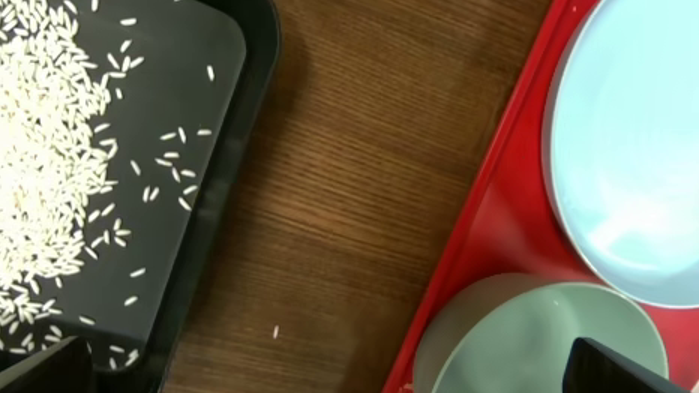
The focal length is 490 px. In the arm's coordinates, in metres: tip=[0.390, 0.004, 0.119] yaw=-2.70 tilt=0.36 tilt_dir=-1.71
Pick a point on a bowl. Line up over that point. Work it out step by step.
Bowl: at (528, 386)
Spot straight below the gripper: (275, 222)
Offset right in the image ≈ 0.134 m
Offset up in the image ≈ -0.095 m
Image right, in the arm's axes = (cos(yaw), sin(yaw)) = (cos(-2.70), sin(-2.70)) = (-0.904, -0.427)
Image up, in the arm's axes = (-sin(yaw), cos(yaw)) = (0.427, -0.904)
Move = offset right * image right + offset up * image up = 0.134 * (-0.904, -0.427) + (-0.095) * (0.427, -0.904) = (-0.162, 0.029) m
Target = tip + move = (0.390, 0.004) + (-0.162, 0.029) = (0.228, 0.033) m
Distance to move = sqrt((-0.162)^2 + 0.029^2) = 0.165 m
Already lined up (within 0.02 m)? 0.165 >= 0.02, so no
